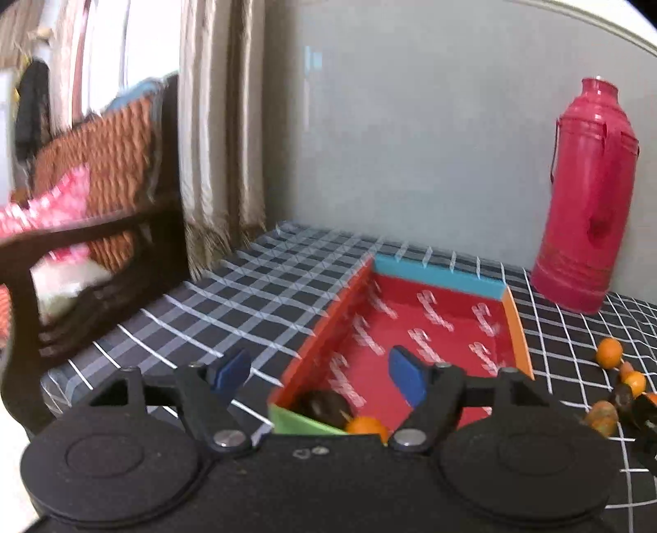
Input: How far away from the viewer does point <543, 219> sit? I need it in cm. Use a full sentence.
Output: In camera coordinates, point <543, 219> has a depth of 44.2 centimeters.
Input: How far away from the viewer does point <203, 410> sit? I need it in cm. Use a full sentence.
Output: In camera coordinates, point <203, 410> has a depth of 6.9 centimeters.
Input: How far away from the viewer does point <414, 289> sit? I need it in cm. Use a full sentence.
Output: In camera coordinates, point <414, 289> has a depth of 34.3 centimeters.
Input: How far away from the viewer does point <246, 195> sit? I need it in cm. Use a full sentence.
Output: In camera coordinates, point <246, 195> has a depth of 60.3 centimeters.
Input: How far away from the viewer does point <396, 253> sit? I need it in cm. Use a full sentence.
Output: In camera coordinates, point <396, 253> has a depth of 51.4 centimeters.
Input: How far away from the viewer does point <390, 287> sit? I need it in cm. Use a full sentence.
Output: In camera coordinates, point <390, 287> has a depth of 35.4 centimeters.
